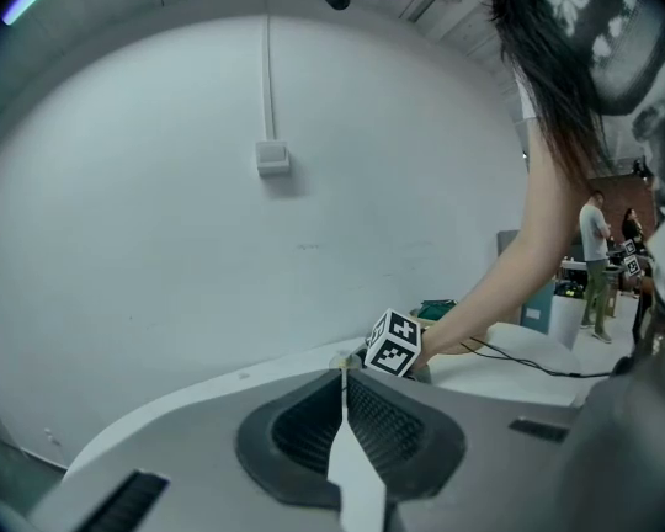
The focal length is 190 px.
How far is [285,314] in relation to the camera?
20.99 inches

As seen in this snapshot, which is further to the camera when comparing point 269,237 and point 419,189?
point 419,189

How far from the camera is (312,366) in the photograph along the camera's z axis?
466 mm

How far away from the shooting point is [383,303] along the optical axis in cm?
62.4

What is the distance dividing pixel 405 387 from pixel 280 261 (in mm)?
492

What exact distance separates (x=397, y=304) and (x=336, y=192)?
17.26 inches

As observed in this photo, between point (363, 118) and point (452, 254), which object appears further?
point (452, 254)

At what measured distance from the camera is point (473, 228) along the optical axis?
756 mm

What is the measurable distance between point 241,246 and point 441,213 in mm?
746

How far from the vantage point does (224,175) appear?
465mm

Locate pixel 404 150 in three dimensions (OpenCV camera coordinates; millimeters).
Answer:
(272, -446, 625)

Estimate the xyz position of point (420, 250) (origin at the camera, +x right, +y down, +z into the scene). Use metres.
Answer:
(0.333, -0.060, 0.661)

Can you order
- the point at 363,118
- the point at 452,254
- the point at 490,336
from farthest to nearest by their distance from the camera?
the point at 452,254 > the point at 363,118 > the point at 490,336

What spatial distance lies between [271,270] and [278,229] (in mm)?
118

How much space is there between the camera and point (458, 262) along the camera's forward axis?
73.0 cm

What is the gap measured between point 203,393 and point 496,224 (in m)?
1.459

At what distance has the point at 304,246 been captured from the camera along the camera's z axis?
21.30 inches

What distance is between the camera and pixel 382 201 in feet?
1.986

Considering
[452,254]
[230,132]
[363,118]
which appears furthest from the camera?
[452,254]

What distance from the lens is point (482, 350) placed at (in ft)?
1.215

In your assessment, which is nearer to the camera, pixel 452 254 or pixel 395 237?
pixel 395 237

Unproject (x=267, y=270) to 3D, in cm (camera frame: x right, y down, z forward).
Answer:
(-18.4, 1.2, 51.5)

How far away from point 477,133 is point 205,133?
1.301 meters
